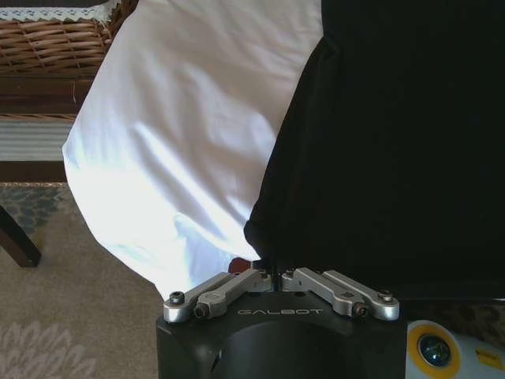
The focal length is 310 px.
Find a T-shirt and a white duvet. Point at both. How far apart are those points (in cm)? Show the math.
T-shirt: pixel (394, 142), depth ≈ 29.5 cm
White duvet: pixel (181, 134), depth ≈ 27.0 cm
Gap across the image ≈ 19.7 cm
Depth gap = 29.5 - 27.0 = 2.5 cm
Straight-line distance = √(gap across the image² + depth gap²) = √(19.7² + 2.5²) = 19.9 cm
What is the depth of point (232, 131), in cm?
28.0
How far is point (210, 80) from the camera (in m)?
0.296
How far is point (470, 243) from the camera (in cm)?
25.5
